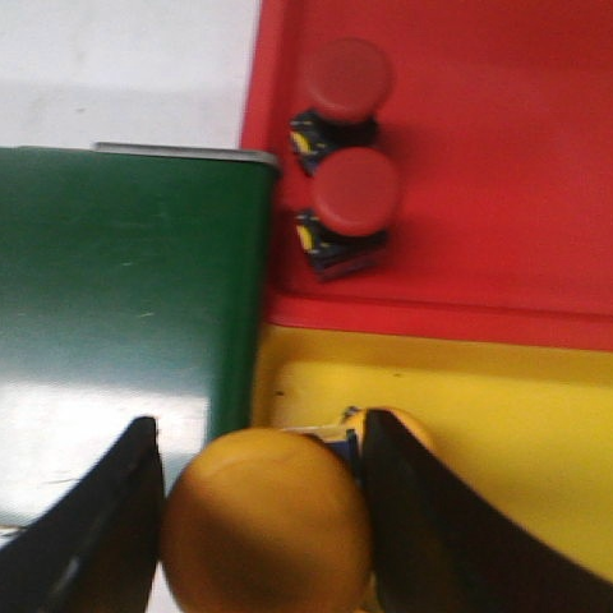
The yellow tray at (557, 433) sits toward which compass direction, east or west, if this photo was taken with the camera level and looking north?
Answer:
east
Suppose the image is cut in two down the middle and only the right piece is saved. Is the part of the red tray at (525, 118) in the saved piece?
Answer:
yes
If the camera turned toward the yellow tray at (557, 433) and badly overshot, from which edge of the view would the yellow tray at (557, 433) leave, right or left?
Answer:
left
